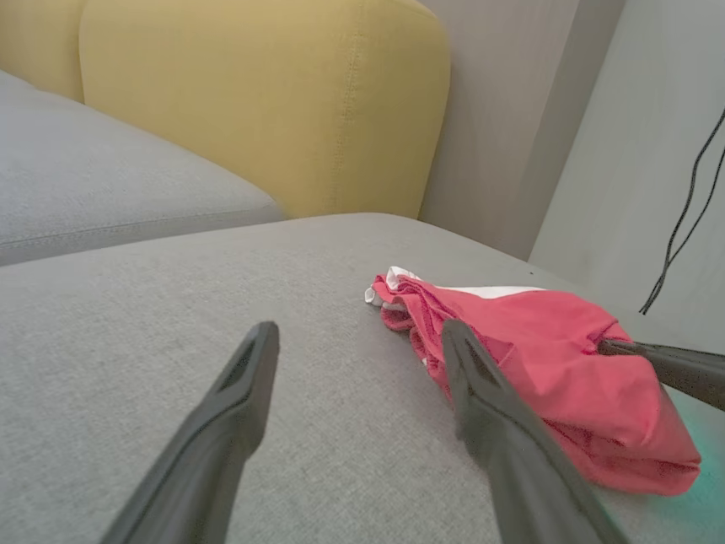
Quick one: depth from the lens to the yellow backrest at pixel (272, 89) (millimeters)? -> Somewhere near 722 mm.
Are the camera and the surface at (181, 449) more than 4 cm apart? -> yes
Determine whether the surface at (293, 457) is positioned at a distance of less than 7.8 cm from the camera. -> no
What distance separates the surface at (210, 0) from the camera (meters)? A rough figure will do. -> The depth is 0.83 m.
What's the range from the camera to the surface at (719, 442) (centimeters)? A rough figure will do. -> It's roughly 25 cm from the lens.
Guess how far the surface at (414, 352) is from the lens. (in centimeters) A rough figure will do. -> Looks like 27 cm.
